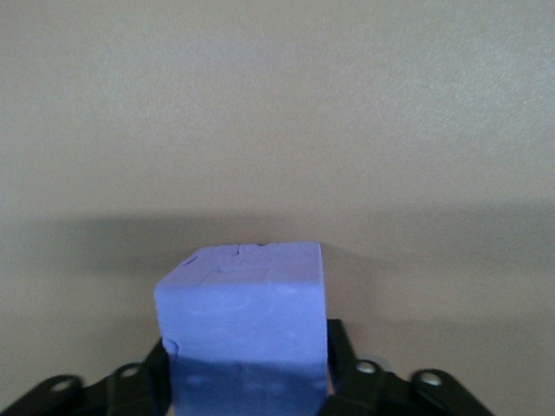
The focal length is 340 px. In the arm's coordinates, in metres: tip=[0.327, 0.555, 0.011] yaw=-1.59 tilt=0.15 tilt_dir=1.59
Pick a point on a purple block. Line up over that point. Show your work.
Purple block: at (241, 308)
Where the gripper would land: (257, 331)
Offset right in the picture ≈ 0.003 m
Offset up in the picture ≈ 0.031 m
Picture right, in the arm's axes = (cos(yaw), sin(yaw)) = (cos(-1.59), sin(-1.59)) = (-0.019, -1.000)
Picture up, in the arm's axes = (-sin(yaw), cos(yaw)) = (1.000, -0.019)
Move = offset right · picture right + offset up · picture up = 0.003 · (-0.019, -1.000) + 0.031 · (1.000, -0.019) = (0.031, -0.004) m
Target = tip + move = (0.327, 0.555) + (0.031, -0.004) = (0.358, 0.551) m
Distance to move = √(0.031² + (-0.004)²) = 0.031 m
Lined up before moving (within 0.02 m)? 0.031 ≥ 0.02, so no
